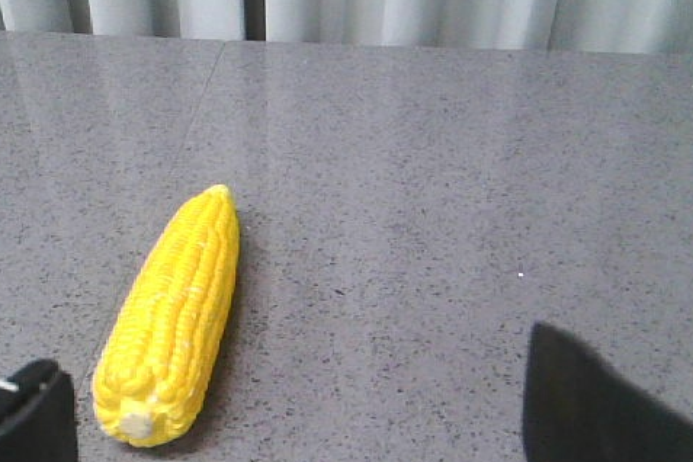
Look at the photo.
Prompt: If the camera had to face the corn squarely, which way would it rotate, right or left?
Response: left

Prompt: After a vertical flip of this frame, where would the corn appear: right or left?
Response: left

